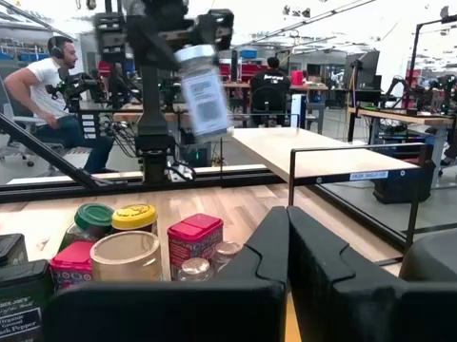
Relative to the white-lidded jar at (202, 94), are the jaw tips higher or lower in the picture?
lower

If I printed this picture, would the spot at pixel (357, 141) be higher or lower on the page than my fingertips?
higher

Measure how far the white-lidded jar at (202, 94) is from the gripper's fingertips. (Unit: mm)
287 millimetres

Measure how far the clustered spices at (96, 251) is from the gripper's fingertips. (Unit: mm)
234 millimetres

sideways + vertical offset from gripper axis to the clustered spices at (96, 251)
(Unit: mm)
left: 154 millimetres / down: 111 millimetres

